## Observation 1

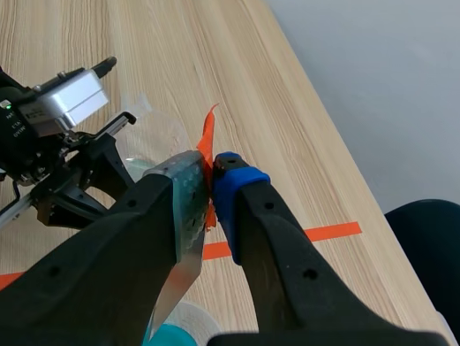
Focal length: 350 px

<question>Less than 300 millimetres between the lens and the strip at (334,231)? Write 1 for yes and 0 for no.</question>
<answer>0</answer>
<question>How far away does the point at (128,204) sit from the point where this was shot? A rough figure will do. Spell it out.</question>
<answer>ninety millimetres</answer>
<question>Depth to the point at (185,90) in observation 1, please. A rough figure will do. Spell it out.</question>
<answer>five hundred ninety-four millimetres</answer>
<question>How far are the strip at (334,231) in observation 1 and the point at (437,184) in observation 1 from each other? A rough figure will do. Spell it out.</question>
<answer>seven hundred seventy-three millimetres</answer>
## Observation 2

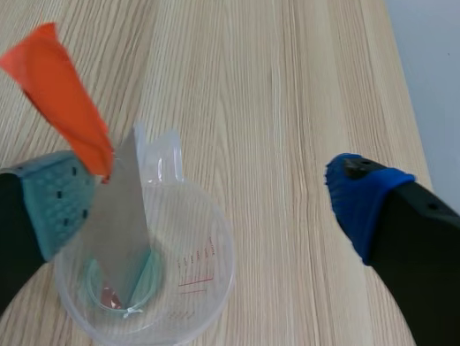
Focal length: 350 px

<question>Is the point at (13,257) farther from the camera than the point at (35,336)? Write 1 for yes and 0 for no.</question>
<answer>0</answer>
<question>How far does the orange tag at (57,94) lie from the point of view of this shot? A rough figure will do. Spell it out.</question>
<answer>eighty-nine millimetres</answer>
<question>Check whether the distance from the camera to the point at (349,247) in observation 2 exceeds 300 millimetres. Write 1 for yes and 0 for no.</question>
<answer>1</answer>
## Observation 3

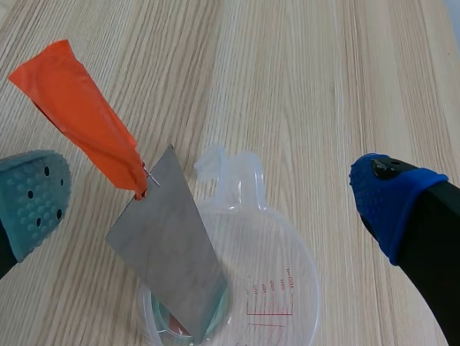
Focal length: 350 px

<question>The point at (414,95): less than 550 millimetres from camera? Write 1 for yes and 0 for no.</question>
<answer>1</answer>
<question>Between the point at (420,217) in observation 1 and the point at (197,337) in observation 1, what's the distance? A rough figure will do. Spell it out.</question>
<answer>four hundred eleven millimetres</answer>
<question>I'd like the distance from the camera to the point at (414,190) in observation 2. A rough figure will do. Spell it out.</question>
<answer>eighty-two millimetres</answer>
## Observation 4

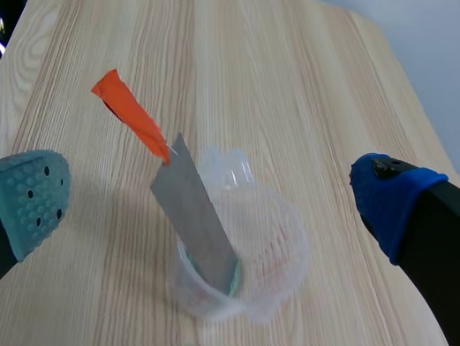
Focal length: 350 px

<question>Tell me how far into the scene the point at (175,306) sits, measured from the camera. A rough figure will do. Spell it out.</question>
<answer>two hundred seventy-nine millimetres</answer>
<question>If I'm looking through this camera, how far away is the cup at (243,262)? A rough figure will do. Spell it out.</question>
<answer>three hundred eleven millimetres</answer>
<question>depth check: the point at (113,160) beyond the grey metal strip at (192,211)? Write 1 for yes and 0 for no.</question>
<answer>1</answer>
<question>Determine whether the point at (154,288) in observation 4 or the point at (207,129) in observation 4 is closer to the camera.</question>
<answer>the point at (154,288) in observation 4</answer>
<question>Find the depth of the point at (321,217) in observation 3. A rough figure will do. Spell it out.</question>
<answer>three hundred eleven millimetres</answer>
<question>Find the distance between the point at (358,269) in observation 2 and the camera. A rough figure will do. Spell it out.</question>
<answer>three hundred forty-nine millimetres</answer>
